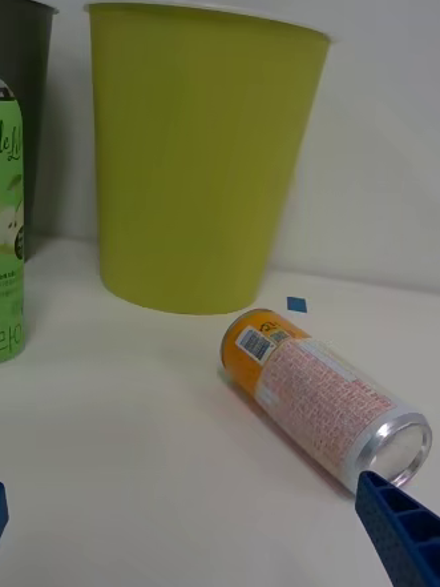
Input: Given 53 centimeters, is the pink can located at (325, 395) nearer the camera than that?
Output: yes
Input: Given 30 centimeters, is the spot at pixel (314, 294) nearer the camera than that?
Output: no
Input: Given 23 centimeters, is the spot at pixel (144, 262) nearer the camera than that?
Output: no
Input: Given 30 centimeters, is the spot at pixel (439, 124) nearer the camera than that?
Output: no
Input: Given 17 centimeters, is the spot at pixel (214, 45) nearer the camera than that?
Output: no
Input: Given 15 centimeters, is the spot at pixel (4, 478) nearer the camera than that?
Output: no
